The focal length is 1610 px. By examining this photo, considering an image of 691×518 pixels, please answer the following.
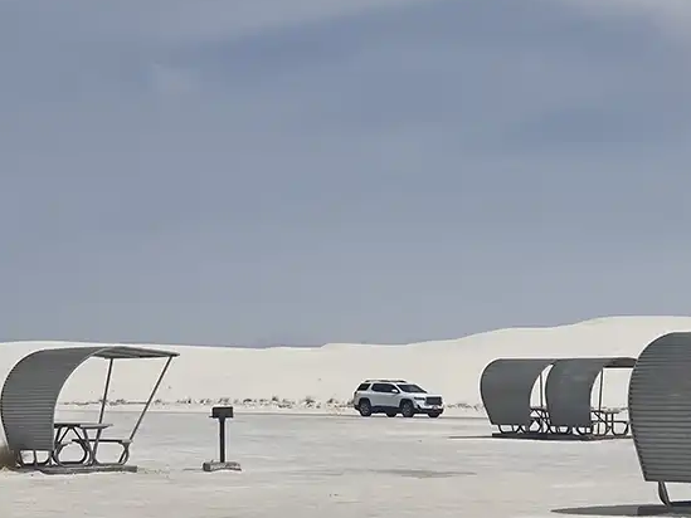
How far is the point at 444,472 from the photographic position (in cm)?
2742

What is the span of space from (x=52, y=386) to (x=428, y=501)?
826cm

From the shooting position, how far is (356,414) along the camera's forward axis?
68.0 m

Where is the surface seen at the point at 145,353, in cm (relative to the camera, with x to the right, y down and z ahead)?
(-344, 164, 2775)

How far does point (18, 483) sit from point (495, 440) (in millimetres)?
18290

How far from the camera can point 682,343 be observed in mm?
19395

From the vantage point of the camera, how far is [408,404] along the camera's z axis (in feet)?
201

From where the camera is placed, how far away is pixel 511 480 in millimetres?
25032

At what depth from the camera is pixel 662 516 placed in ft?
61.6

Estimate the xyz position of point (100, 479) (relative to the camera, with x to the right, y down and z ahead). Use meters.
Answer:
(-3.92, 3.53, 25.70)

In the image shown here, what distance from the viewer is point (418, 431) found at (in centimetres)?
4679

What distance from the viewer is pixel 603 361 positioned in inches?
1628

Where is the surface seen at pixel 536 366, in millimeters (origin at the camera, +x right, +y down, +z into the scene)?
(5043, 2838, 42401)

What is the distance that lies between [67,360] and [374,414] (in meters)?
36.7

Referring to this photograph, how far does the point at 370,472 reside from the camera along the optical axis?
27296mm
